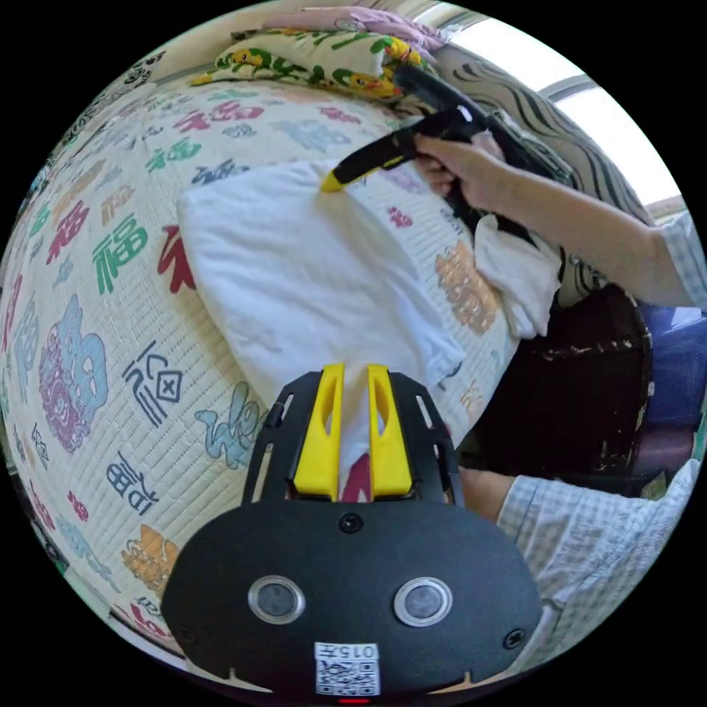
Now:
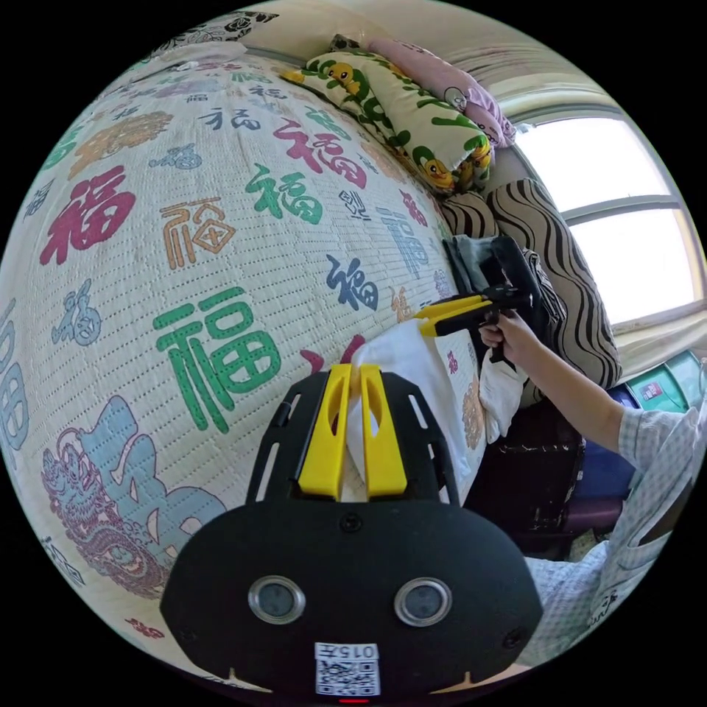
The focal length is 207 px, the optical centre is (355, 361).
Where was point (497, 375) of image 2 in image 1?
[506, 249]
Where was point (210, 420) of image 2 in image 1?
[107, 288]
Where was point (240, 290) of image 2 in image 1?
[134, 215]
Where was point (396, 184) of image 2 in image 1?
[313, 104]
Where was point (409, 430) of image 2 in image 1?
on the gripper
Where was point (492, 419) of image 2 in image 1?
[511, 302]
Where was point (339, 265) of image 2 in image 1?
[209, 170]
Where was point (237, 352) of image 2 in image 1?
[127, 246]
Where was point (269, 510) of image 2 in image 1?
on the gripper
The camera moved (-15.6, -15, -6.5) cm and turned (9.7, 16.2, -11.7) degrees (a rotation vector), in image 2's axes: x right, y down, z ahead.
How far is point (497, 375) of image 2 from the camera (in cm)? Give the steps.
In image 1: (506, 249)
Lens distortion: too large to triangulate
Estimated depth ≈ 49.6 cm
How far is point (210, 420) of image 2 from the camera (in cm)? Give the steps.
In image 1: (107, 288)
Lens distortion: too large to triangulate
Estimated depth ≈ 11.1 cm
